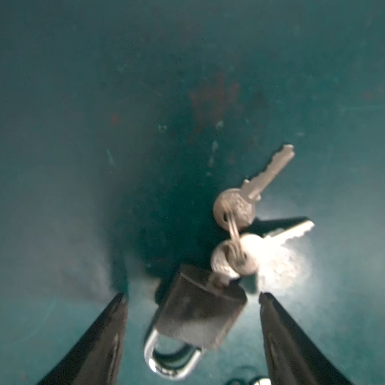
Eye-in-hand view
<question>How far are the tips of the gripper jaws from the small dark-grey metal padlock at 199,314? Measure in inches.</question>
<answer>0.2 inches</answer>
